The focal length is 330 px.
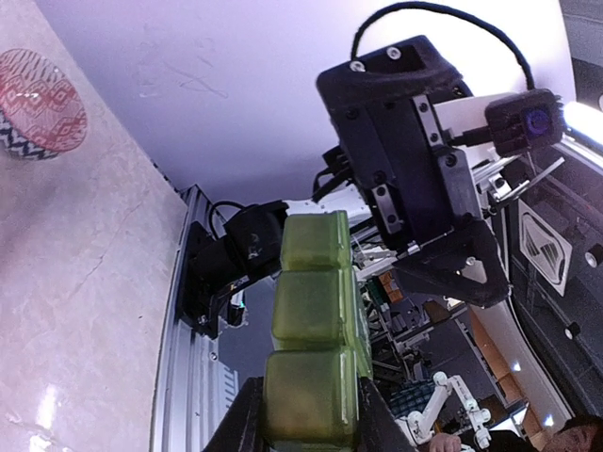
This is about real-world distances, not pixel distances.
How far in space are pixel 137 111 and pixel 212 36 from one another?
185 mm

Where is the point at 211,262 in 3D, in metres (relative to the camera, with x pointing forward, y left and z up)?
(0.423, 0.119, -0.047)

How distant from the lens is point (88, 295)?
9.76 inches

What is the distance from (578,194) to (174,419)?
3.758 m

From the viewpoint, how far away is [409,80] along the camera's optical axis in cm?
14.7

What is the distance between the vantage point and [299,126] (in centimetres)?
59.2

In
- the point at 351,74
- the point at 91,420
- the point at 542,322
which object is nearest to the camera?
the point at 351,74

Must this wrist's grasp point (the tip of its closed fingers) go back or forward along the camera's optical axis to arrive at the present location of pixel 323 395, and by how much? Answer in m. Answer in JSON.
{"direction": "back", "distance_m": 0.021}

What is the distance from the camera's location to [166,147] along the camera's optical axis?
0.562 metres

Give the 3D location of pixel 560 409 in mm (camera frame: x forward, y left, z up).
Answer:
(3276, -3718, -2638)

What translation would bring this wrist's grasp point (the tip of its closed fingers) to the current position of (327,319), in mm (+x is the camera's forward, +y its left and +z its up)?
(-5, -5, 25)

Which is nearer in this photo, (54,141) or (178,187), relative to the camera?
(54,141)

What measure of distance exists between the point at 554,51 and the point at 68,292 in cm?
97.6

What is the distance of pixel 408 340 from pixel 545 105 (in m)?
3.494

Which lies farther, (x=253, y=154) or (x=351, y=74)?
(x=253, y=154)

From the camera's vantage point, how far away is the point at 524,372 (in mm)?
4079

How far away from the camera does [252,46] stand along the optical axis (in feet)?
1.621

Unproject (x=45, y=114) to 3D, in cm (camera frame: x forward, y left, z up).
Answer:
(25.3, 25.9, 11.3)

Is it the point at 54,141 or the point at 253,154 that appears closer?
the point at 54,141

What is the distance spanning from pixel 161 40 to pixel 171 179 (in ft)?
0.848

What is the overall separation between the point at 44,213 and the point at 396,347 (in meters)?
3.416

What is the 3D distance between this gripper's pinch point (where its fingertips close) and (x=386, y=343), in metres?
3.715

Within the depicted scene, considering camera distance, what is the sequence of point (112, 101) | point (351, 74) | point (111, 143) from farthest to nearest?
1. point (112, 101)
2. point (111, 143)
3. point (351, 74)

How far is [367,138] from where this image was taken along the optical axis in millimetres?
177

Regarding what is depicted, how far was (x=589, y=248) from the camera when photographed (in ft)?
8.446

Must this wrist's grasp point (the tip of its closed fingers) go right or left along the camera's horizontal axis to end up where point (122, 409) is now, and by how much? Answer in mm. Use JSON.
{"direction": "left", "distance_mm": 148}

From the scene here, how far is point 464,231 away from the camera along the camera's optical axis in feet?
0.627
